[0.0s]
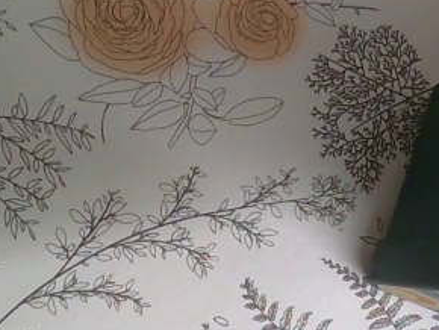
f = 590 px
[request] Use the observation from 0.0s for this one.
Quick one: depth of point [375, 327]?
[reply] 20.1 cm
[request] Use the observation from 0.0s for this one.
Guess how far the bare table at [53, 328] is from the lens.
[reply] 18.1 cm
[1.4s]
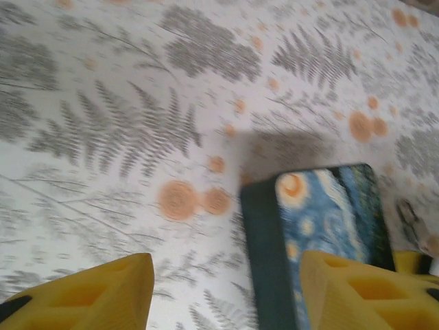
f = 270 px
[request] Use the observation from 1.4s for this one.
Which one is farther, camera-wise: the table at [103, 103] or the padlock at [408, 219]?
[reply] The padlock
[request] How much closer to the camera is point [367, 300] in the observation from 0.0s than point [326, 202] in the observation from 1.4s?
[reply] 4.3 cm
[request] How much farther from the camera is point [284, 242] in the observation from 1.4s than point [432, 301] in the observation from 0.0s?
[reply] 3.9 cm
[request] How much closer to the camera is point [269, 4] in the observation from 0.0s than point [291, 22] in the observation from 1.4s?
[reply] 17.1 cm
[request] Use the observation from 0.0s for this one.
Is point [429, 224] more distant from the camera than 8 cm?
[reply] Yep
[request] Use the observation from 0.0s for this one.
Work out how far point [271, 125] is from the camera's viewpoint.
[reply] 20.2 cm
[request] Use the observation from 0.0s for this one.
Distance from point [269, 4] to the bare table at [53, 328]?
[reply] 12.6 cm
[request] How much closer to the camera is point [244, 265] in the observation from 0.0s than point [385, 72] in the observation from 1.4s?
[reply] 24.8 cm
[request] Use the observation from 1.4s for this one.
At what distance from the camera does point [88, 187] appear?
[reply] 23.9 cm
